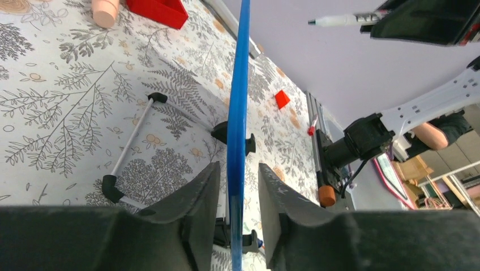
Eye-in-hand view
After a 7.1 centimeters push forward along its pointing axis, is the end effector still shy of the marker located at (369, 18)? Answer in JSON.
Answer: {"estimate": true}
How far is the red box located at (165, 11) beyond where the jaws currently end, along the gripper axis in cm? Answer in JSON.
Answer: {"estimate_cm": 34.6}
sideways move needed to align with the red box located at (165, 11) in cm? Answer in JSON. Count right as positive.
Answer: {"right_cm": -12.7}
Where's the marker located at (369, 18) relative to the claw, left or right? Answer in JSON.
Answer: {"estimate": "right"}
